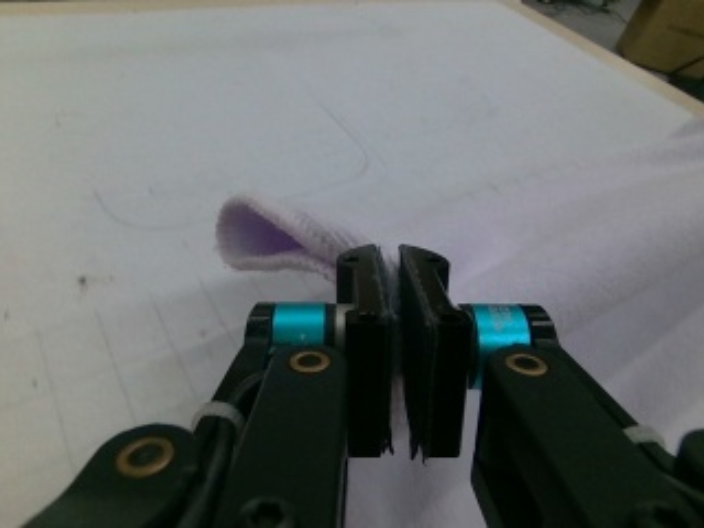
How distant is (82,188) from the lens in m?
0.21

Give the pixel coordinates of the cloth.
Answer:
(276, 236)

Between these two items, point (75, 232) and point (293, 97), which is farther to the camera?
point (293, 97)

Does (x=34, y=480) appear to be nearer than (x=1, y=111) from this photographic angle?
Yes

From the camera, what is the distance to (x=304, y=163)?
260mm

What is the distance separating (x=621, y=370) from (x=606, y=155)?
0.622ft

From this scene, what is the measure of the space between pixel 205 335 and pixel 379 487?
0.08 metres

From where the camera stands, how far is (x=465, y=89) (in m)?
0.36

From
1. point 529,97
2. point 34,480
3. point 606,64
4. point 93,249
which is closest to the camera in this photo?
point 34,480

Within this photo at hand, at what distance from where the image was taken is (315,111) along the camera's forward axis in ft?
0.98

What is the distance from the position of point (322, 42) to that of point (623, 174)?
244 millimetres

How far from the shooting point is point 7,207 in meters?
0.20

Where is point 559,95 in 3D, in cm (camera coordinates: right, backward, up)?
(17.0, -39.4, 13.8)

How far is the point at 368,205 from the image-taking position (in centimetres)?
24.6

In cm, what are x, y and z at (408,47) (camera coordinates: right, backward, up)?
(4.7, -39.8, 18.1)

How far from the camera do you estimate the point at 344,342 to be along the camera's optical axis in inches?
3.28

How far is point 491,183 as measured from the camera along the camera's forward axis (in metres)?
0.28

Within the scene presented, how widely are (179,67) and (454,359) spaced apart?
0.971 ft
